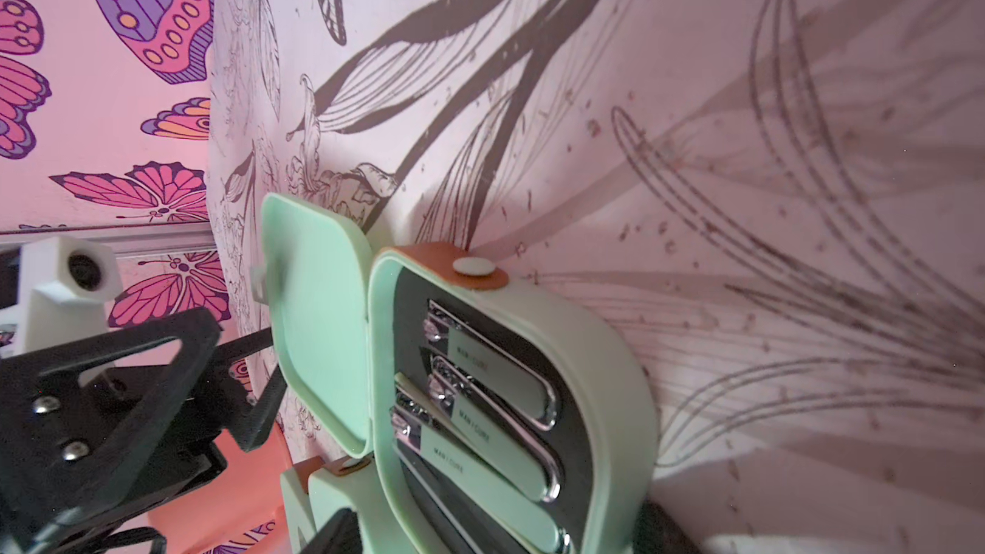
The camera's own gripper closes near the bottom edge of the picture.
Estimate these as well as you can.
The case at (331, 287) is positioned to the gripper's left.
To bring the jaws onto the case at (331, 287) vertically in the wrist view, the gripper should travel 0.7cm up.
